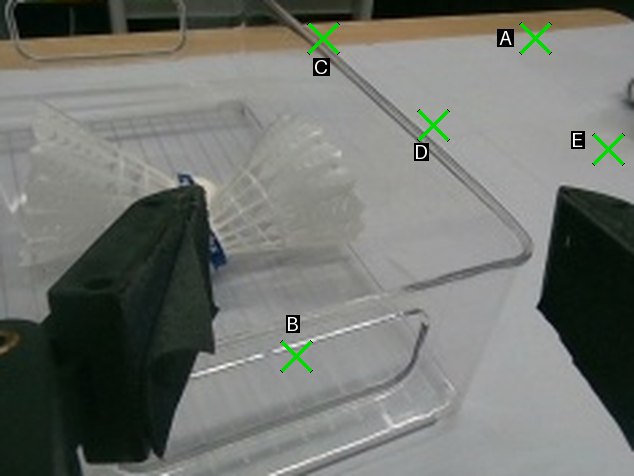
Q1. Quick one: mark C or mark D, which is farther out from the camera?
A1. Farther: mark C

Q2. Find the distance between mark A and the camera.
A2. Maybe 53.8 cm.

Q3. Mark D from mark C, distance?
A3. 19.3 cm

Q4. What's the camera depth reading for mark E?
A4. Mark E sits about 38.5 cm away.

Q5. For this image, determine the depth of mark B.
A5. I'd say 14.3 cm.

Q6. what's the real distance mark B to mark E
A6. approx 32.8 cm

